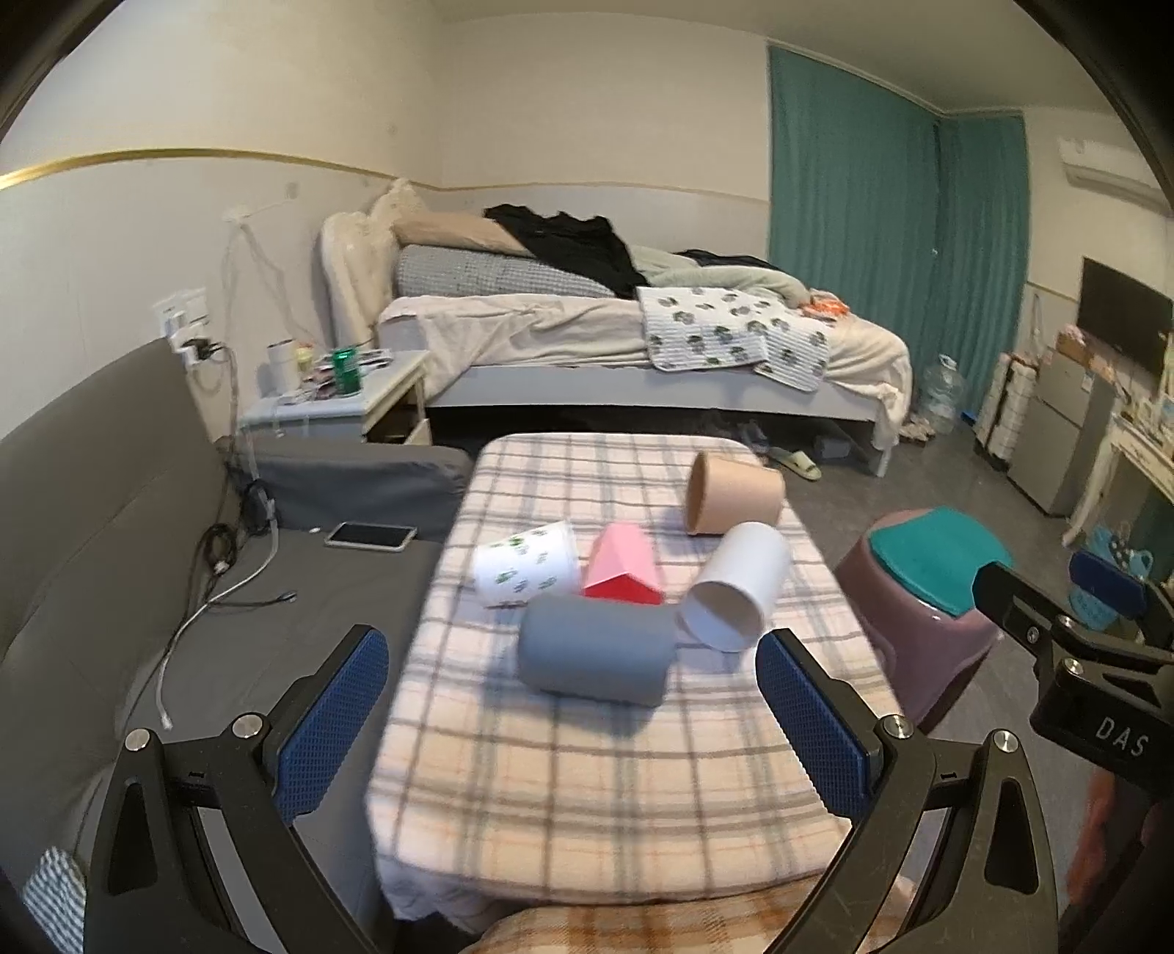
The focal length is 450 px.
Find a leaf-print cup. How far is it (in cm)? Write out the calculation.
Location: (536, 561)
Endpoints: (473, 576), (578, 555)
Size in pixels = sqrt((578 - 473)**2 + (576 - 555)**2) = 107 px
True size ~ 8.5 cm
Depth = focal length * true size / size in pixels = 450 * 8.5 / 107 = 35.7 cm
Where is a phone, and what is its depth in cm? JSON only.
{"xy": [348, 534], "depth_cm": 76.7}
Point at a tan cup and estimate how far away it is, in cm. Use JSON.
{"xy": [727, 492], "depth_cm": 41.9}
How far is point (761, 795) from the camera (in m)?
0.227
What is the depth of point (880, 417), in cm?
141.0
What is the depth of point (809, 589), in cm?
39.0
